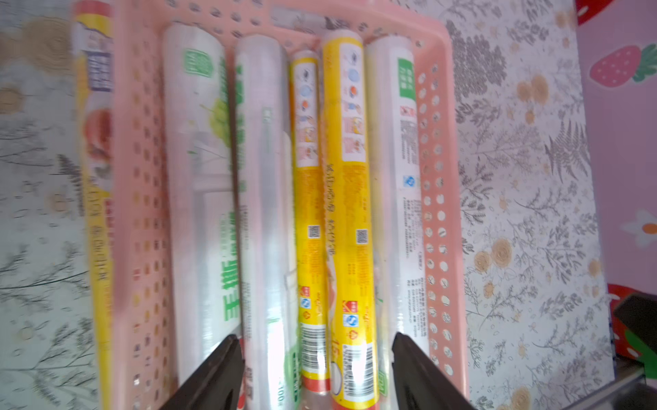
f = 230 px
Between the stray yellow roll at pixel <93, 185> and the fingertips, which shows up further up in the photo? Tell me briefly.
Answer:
In the photo, the stray yellow roll at pixel <93, 185> appears further up.
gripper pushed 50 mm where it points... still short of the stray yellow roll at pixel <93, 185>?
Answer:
yes
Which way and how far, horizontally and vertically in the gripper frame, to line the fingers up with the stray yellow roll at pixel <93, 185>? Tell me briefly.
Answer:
Move the gripper 157 mm left and 32 mm up.
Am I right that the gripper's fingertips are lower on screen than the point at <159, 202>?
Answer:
Yes.
